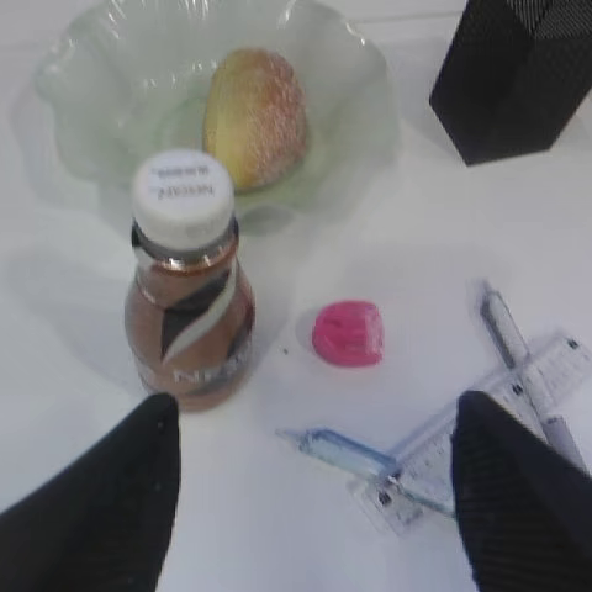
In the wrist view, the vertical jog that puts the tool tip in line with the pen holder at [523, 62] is 0.06 m up.
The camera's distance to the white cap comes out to 0.19 m.
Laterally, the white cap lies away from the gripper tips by 0.04 m to the left.
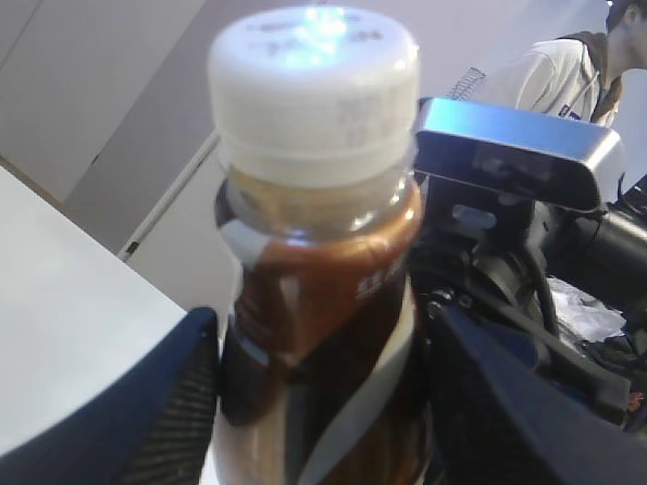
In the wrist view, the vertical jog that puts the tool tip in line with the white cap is 0.06 m up.
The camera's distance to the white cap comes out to 0.08 m.
